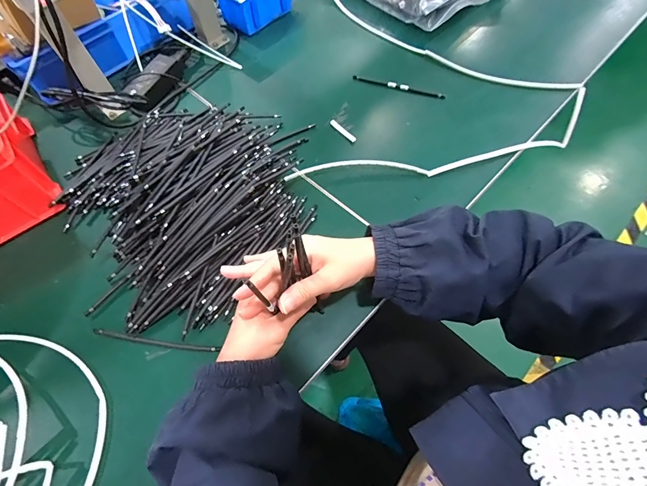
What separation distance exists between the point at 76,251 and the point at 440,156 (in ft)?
1.824

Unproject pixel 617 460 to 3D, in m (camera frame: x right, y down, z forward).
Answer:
(0.155, 0.115, 0.194)

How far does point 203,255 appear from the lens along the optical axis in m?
0.417

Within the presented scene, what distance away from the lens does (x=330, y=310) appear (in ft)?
1.378

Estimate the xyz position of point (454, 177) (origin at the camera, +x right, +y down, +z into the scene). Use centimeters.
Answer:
(18.6, -9.5, 50.2)

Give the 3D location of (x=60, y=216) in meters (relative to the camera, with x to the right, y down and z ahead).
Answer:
(-0.394, -0.039, 0.496)

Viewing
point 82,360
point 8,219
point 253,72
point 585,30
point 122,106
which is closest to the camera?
point 82,360

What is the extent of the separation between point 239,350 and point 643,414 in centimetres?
29.4

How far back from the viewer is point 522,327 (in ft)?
1.234

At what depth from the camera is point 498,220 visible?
38.4cm

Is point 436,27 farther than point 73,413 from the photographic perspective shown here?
Yes

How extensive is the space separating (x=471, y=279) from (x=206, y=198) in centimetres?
31.2

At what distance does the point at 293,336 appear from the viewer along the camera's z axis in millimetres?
401

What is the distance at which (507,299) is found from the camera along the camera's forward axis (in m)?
0.369

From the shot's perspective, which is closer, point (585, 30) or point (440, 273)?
point (440, 273)

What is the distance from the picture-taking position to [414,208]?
495 millimetres

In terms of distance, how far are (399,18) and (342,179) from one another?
1.336 feet

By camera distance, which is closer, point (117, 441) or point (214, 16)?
point (117, 441)

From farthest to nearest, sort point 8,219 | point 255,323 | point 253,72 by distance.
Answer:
point 253,72 → point 8,219 → point 255,323

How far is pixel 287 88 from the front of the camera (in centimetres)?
60.1

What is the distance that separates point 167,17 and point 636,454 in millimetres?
855

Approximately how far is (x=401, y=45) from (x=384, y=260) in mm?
488

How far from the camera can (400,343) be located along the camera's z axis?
57.2 cm
